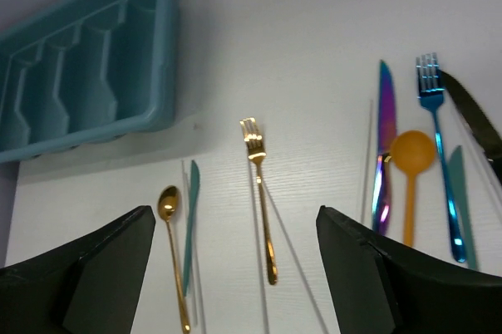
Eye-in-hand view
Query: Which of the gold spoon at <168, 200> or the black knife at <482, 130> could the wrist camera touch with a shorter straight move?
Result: the black knife
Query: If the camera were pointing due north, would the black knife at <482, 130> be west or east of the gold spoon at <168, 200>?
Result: east
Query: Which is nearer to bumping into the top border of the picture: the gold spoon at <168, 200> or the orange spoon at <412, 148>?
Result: the orange spoon
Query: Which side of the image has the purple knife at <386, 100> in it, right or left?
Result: right
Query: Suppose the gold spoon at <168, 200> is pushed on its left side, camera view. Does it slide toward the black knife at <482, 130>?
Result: yes
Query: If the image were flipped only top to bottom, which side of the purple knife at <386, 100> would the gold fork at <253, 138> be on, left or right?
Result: left
